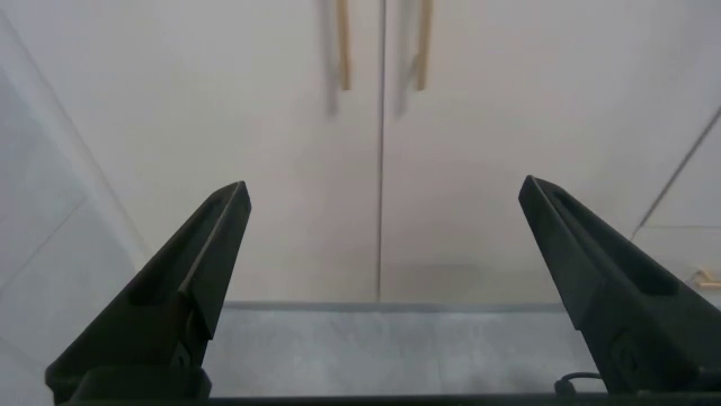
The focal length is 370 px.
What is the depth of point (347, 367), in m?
0.778
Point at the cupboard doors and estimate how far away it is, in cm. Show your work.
Location: (508, 169)
Opposite edges: (384, 152), (688, 152)
Span in the image = 688 - 384 = 304 px
True span ~ 40.8 cm
Distance from the camera = focal length * true span / span in the image = 370 * 40.8 / 304 = 49.7 cm
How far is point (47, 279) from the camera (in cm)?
49.4
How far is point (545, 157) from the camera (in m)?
0.493
